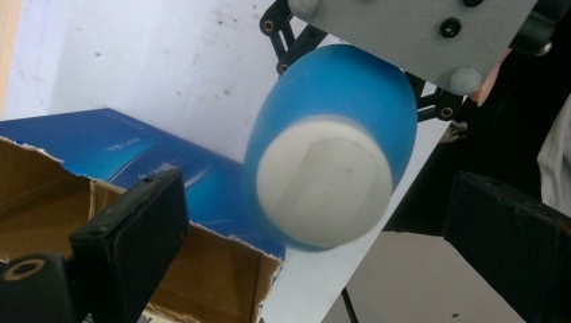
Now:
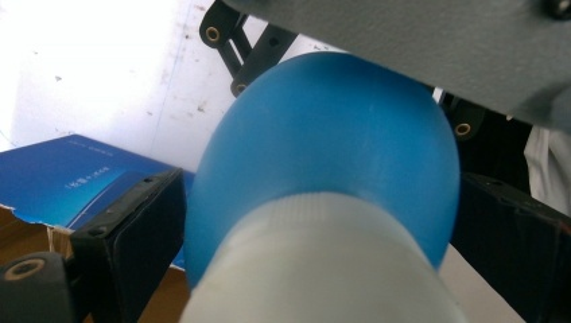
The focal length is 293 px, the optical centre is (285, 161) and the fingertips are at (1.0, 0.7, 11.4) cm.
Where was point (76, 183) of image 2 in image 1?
[112, 148]
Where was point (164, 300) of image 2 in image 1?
[181, 269]
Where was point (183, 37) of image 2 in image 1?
[217, 22]
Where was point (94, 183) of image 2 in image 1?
[128, 150]
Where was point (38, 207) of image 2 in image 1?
[82, 164]
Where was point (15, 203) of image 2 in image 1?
[63, 157]
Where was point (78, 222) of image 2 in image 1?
[117, 179]
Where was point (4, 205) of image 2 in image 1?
[54, 157]
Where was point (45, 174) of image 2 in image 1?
[83, 138]
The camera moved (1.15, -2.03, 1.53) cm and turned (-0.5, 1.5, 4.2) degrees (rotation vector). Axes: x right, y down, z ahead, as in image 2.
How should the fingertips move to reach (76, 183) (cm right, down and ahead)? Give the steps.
In image 1: (112, 148)
Lens distortion: small
Corrected for the turn = (112, 148) rotated by (0.5, -1.5, -4.2) degrees = (101, 158)
Shift in x = 101 - 76 = 25 px
Pixels from centre = 101 - 285 = -184 px
Depth = (focal length * move right - pixels from centre * move ahead) / shift = (293 * 1.15 - (-184) * 1.53) / 25 = (336.95 - (-281.52)) / 25 = 618.47 / 25 = 24.7 cm
Right of the camera ~ -17.8 cm
Down from the camera ~ 1.9 cm
From the fingertips = (right, down, depth) - fingertips = (-17.8, 1.9, 24.7) - (1.0, 0.7, 11.4) = (-18.8, 1.2, 13.3) cm
Would the fingertips close on that exact spot? no
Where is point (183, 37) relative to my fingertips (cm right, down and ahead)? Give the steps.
In image 1: (217, 22)
Lens distortion: small
Corrected for the turn = (217, 22) rotated by (0.5, -1.5, -4.2) degrees = (198, 24)
Shift in x = 198 - 183 = 15 px
Pixels from centre = 198 - 285 = -87 px
Depth = (focal length * move right - pixels from centre * move ahead) / shift = (293 * 1.15 - (-87) * 1.53) / 15 = (336.95 - (-133.11)) / 15 = 470.06 / 15 = 31.3 cm
Right of the camera ~ -11.0 cm
Down from the camera ~ -13.4 cm
From the fingertips = (right, down, depth) - fingertips = (-11.0, -13.4, 31.3) - (1.0, 0.7, 11.4) = (-12.0, -14.1, 19.9) cm
Would the fingertips close on that exact spot? no
